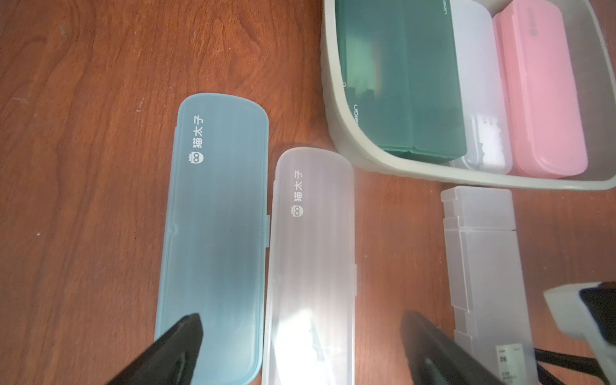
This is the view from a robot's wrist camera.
How far forward along the approach axis does the storage box @ (x=338, y=121) sit relative to the gripper's fingertips? [m] Round it.
Answer: 0.11m
how far is the storage box @ (x=338, y=121) off the gripper centerline, left or right? [m] Round it.
Answer: 0.03m to the right
To aim straight at the storage box @ (x=338, y=121), how far up or down in the gripper's own frame should the gripper travel? [m] Round it.
Answer: 0.06m up
Measured only along the gripper's pointing direction, how far away from the fingertips is the pink case @ (x=548, y=145)? [m] Round it.
Answer: 0.19m
